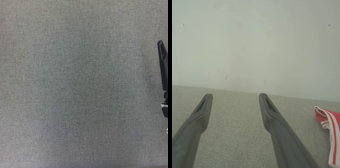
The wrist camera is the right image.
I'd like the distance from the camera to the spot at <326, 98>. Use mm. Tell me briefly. 445 mm, roughly.
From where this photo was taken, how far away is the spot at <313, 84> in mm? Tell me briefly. Roughly 443 mm.
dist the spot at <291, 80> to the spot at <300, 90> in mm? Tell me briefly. 52 mm
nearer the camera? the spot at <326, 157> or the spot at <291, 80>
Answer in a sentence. The closer one is the spot at <326, 157>.
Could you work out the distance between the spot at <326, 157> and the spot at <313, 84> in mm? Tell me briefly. Straight line: 298 mm.
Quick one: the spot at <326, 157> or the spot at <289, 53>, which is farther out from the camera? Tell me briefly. Probably the spot at <289, 53>.
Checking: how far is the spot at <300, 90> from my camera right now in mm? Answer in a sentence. The depth is 457 mm.
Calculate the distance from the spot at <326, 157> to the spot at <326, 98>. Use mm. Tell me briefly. About 304 mm.
